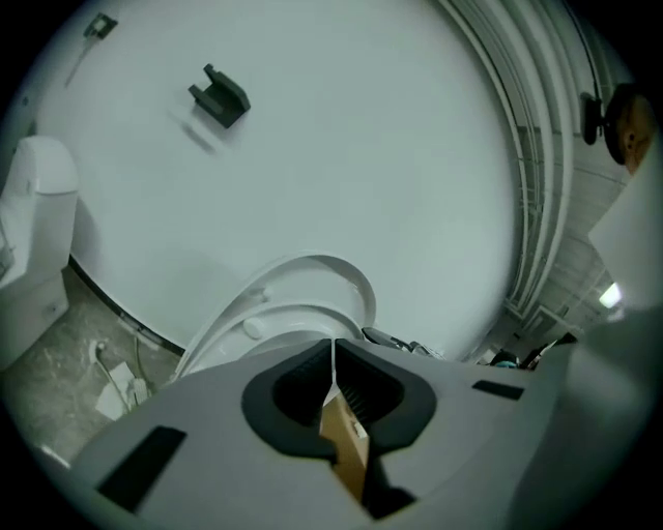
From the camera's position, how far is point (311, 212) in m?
0.487

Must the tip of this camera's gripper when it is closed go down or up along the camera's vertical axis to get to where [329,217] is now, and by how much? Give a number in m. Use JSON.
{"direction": "up", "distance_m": 0.212}

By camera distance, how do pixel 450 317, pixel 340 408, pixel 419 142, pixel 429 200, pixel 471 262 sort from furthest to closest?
pixel 450 317
pixel 471 262
pixel 429 200
pixel 419 142
pixel 340 408

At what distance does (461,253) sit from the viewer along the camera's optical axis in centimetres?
79.1

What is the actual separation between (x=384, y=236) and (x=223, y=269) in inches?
24.00

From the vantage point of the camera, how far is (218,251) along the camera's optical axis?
0.452m

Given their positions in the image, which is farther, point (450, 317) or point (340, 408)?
point (450, 317)

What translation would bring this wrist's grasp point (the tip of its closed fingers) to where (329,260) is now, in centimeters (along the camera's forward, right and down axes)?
(21.3, -0.8, -6.4)

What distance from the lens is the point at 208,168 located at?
1.136 ft

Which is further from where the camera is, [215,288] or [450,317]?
[450,317]

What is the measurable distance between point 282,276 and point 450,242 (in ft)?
2.845

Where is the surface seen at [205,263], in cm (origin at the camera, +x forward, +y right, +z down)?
(45.4, -42.4, -0.7)

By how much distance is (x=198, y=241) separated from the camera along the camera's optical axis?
420 mm

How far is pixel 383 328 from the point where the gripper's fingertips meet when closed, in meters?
0.838

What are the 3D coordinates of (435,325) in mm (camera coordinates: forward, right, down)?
(1029, 814, 465)

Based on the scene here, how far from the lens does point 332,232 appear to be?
531 mm

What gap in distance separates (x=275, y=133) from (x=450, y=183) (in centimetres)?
75.4

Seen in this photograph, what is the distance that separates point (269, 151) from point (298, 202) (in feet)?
0.576

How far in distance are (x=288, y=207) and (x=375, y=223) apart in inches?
12.39

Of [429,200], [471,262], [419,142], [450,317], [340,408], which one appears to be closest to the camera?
[340,408]

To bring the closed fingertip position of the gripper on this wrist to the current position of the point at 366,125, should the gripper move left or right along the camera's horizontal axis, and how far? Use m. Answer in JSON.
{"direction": "right", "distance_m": 0.111}

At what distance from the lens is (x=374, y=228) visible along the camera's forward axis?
56.7 centimetres

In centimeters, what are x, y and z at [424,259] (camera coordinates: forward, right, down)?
(70.6, 46.7, -3.0)

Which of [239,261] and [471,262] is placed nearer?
[239,261]

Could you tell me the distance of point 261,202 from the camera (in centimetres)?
43.3

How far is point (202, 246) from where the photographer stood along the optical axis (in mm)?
431

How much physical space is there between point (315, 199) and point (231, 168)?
27.1 centimetres
